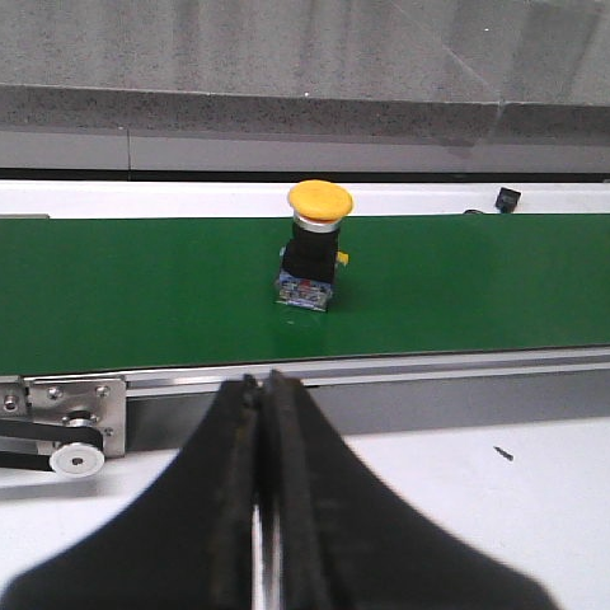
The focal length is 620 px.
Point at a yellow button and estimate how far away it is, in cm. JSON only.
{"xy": [319, 200], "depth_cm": 36.4}
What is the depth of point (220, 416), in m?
0.098
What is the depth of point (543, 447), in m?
0.415
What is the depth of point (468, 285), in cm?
42.9
